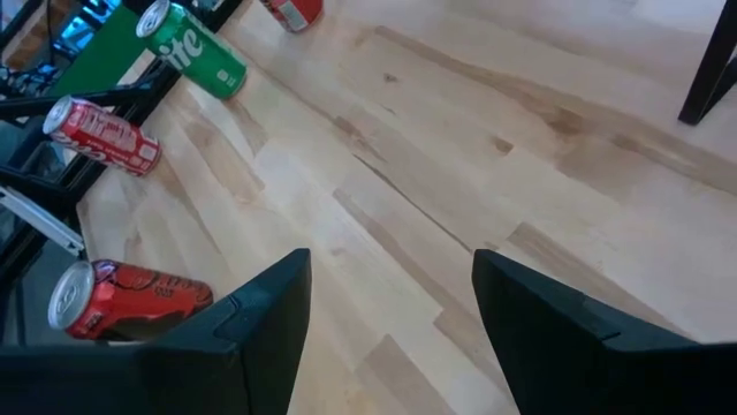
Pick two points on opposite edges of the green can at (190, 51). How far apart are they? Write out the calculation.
Actual size ≈ 6.0 cm
Endpoints: (177, 68), (208, 29)
Apparent size = sqrt((208 - 177)^2 + (68 - 29)^2) = 50 px
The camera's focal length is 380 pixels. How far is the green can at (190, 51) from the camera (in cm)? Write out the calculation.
Distance from the camera = focal length * actual size / apparent size = 380 * 6.0 / 50 = 45.6 cm
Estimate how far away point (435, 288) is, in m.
0.284
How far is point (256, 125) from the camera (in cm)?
46.3
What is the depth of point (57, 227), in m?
0.555
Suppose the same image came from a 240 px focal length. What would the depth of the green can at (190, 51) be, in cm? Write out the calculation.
Distance from the camera = focal length * actual size / apparent size = 240 * 6.0 / 50 = 28.8 cm
